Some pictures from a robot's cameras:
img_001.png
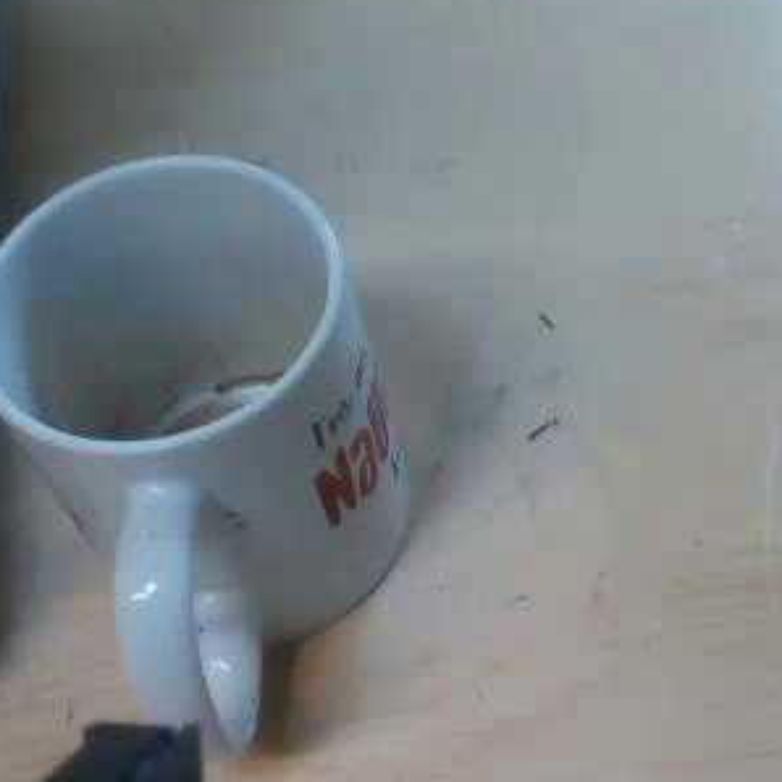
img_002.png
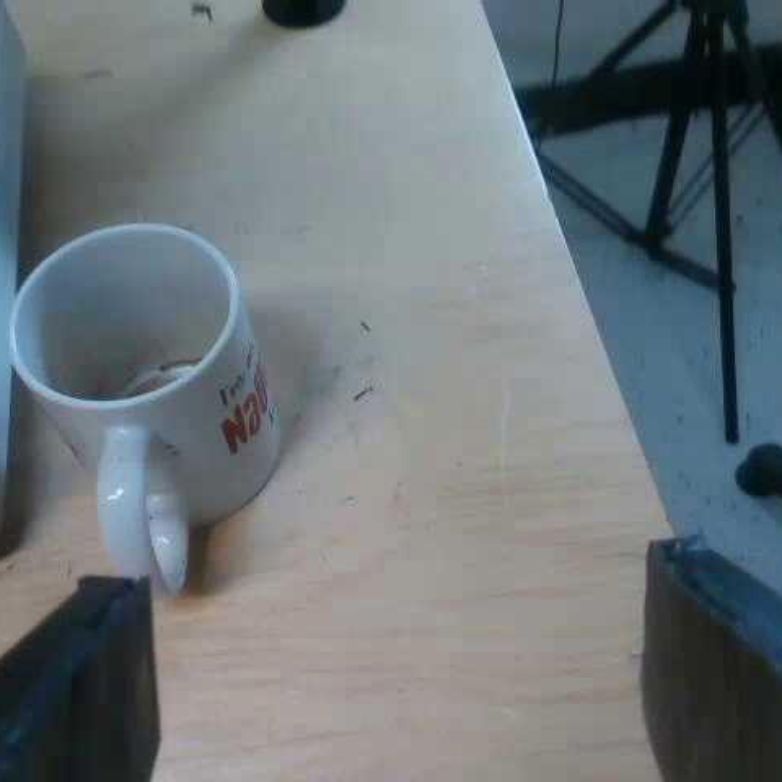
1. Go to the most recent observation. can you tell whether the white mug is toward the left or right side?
left
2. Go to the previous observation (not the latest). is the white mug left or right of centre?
left
